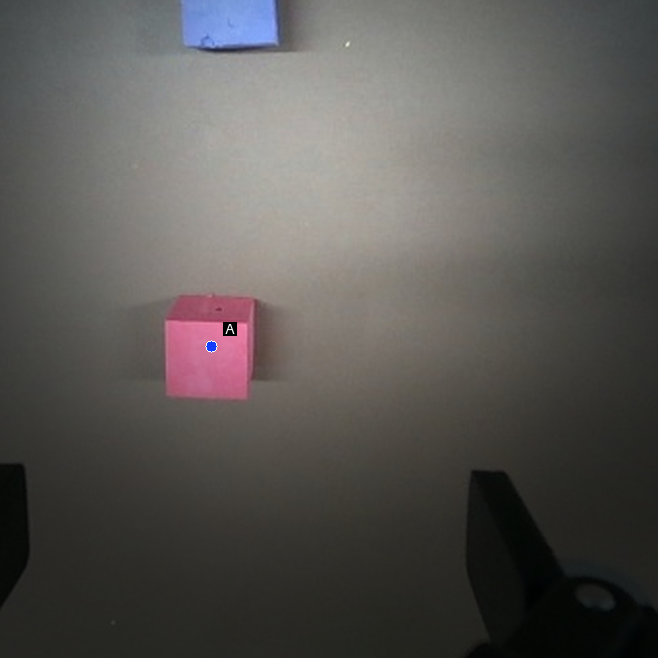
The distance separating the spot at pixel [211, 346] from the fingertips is 37.8 cm.
